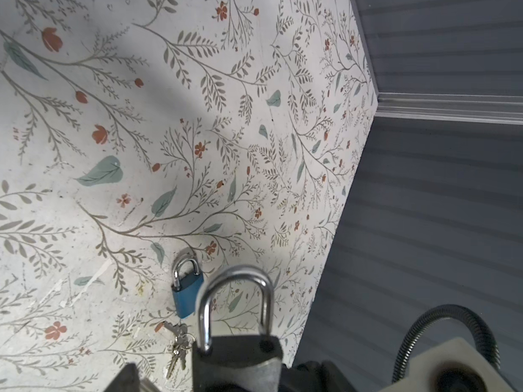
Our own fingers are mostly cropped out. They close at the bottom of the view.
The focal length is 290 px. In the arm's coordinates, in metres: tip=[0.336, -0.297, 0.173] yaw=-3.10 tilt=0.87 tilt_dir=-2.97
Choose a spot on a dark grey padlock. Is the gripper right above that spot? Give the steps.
Dark grey padlock: at (234, 360)
Spot straight below the gripper: (220, 377)
Offset right in the picture ≈ 0.005 m
Offset up in the picture ≈ 0.004 m
Picture right, in the arm's axes = (cos(yaw), sin(yaw)) = (cos(-3.10), sin(-3.10)) = (-0.999, -0.042)
Picture up, in the arm's axes = (-sin(yaw), cos(yaw)) = (0.042, -0.999)
Move = offset right * picture right + offset up * picture up = 0.005 * (-0.999, -0.042) + 0.004 * (0.042, -0.999) = (-0.005, -0.004) m
New position = tip + move = (0.336, -0.297) + (-0.005, -0.004) = (0.331, -0.301) m
Distance to move = sqrt((-0.005)^2 + (-0.004)^2) = 0.006 m
Lined up (within 0.02 m)? 0.006 < 0.02, so yes
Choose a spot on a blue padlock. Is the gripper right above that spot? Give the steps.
Blue padlock: at (186, 286)
Spot straight below the gripper: (220, 377)
Offset right in the picture ≈ 0.111 m (measured parallel to the ground, though from here the point appears left of the landing spot)
Offset up in the picture ≈ -0.084 m (measured parallel to the ground, though from here the point appears above the landing spot)
Picture right, in the arm's axes = (cos(yaw), sin(yaw)) = (cos(-3.10), sin(-3.10)) = (-0.999, -0.042)
Picture up, in the arm's axes = (-sin(yaw), cos(yaw)) = (0.042, -0.999)
Move = offset right * picture right + offset up * picture up = 0.111 * (-0.999, -0.042) + (-0.084) * (0.042, -0.999) = (-0.114, 0.079) m
New position = tip + move = (0.336, -0.297) + (-0.114, 0.079) = (0.222, -0.218) m
Distance to move = sqrt((-0.114)^2 + 0.079^2) = 0.139 m
Lined up (within 0.02 m)? 0.139 >= 0.02, so no
